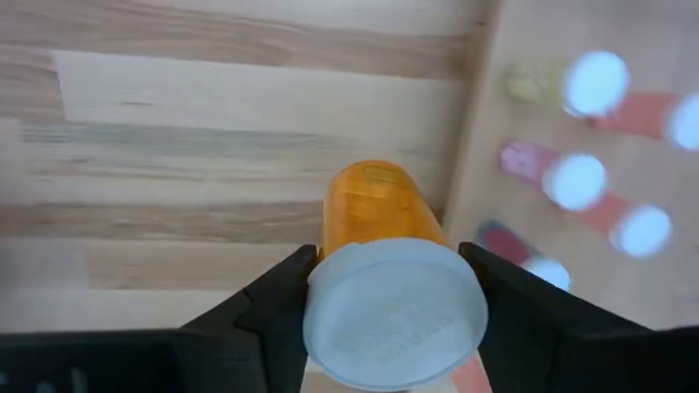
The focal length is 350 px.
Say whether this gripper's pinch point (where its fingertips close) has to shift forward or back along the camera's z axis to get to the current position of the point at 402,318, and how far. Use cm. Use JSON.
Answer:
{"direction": "back", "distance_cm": 2.8}

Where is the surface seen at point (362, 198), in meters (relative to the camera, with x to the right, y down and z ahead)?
(0.003, 0.000, 0.108)

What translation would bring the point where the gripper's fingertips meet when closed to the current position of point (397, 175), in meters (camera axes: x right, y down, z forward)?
(0.006, -0.028, 0.018)

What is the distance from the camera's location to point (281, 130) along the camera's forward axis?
0.25m

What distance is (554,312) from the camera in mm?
64

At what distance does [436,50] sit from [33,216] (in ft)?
1.02

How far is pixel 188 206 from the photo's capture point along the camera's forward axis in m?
0.26

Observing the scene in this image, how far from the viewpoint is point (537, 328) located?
0.07 meters

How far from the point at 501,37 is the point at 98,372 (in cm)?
22.8

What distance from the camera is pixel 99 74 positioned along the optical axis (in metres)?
0.23

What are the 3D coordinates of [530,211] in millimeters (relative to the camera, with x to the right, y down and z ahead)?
(121, 8, 241)

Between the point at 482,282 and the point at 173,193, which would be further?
the point at 173,193

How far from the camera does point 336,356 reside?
0.277ft

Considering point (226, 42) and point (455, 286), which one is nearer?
point (455, 286)

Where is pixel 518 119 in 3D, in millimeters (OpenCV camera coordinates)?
(102, -50, 218)

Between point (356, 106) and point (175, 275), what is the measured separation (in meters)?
0.19

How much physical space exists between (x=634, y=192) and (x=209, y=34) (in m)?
0.30

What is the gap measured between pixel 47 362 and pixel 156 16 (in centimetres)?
24.2

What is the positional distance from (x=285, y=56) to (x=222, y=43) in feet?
0.13

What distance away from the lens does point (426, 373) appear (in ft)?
0.29

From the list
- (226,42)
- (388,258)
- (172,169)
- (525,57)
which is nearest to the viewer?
(388,258)

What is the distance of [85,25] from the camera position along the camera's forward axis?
0.22m

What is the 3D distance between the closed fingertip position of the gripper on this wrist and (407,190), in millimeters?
25

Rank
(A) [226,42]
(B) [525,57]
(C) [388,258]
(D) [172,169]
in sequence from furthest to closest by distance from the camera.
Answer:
1. (D) [172,169]
2. (A) [226,42]
3. (B) [525,57]
4. (C) [388,258]

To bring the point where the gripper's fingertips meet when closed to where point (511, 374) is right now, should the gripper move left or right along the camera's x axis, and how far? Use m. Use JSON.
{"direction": "right", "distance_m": 0.024}

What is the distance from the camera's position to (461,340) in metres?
0.09

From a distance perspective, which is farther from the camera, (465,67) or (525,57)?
(465,67)
